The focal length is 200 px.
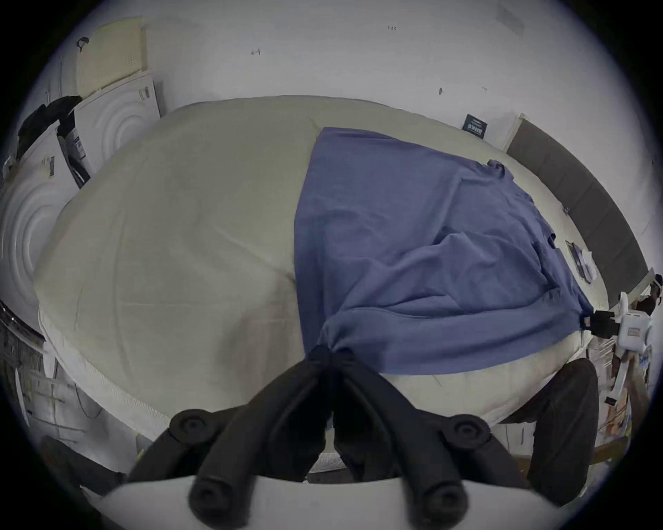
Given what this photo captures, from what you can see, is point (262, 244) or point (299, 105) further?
point (299, 105)

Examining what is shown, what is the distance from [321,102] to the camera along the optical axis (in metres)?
0.603

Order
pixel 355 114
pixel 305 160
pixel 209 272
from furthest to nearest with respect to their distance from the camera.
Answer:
pixel 355 114 > pixel 305 160 > pixel 209 272

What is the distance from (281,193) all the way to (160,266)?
0.176 metres

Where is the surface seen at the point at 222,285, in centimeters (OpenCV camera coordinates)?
(-10.4, 1.9, 16.7)

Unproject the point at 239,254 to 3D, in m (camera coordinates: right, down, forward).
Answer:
(-0.095, -0.012, 0.186)

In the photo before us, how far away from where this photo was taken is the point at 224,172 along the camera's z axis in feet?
0.845

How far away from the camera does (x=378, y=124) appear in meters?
0.469

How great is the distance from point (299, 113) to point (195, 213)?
18.39 inches

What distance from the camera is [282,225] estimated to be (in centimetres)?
20.9

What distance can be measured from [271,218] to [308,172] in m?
0.104

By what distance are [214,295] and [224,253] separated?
0.047 meters

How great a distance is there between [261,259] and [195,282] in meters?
0.073

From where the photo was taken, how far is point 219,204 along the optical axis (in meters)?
0.220

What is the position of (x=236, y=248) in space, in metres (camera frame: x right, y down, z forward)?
(-0.099, -0.018, 0.189)

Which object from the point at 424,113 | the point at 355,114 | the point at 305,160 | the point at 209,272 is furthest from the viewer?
the point at 424,113

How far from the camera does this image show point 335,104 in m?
0.597

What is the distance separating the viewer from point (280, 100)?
610 mm

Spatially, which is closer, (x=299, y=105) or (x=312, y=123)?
(x=312, y=123)

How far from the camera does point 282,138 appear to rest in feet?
1.094

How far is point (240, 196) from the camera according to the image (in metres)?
0.230

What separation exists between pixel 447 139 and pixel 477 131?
678mm

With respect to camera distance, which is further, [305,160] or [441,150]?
[441,150]
